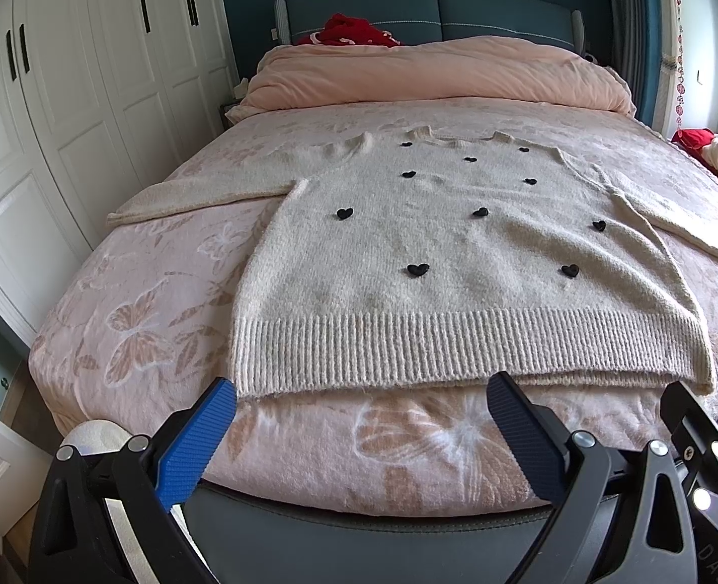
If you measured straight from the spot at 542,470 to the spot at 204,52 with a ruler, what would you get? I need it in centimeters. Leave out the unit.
204.0

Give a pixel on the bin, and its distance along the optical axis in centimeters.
no bin in view

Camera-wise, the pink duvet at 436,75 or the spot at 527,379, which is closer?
spot at 527,379

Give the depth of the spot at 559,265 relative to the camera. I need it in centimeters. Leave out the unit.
22.4

